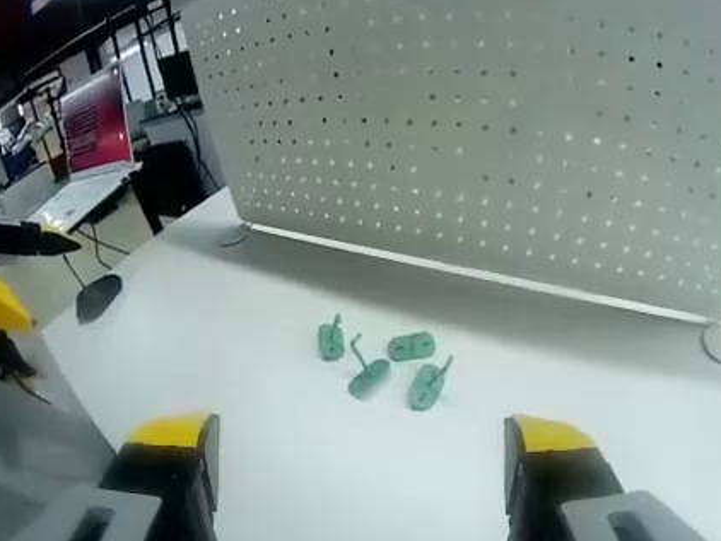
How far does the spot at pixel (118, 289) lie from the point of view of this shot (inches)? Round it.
Roughly 19 inches.
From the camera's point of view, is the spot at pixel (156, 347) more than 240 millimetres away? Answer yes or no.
Yes.
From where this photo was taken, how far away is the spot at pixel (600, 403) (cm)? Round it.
Roughly 25 centimetres.
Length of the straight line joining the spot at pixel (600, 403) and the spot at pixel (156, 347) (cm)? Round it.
Roughly 48 centimetres.
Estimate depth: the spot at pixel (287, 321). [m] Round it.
Roughly 0.40 metres.
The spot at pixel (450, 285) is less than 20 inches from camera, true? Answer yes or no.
Yes.
